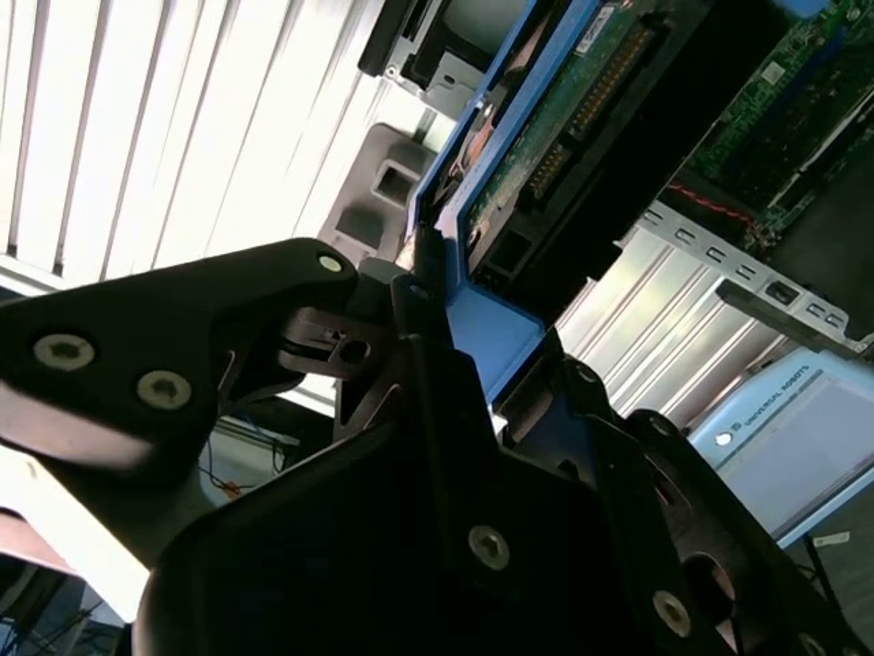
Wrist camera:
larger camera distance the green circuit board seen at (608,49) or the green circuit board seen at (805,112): the green circuit board seen at (805,112)
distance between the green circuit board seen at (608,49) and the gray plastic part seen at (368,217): 354mm
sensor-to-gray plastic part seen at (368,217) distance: 453mm
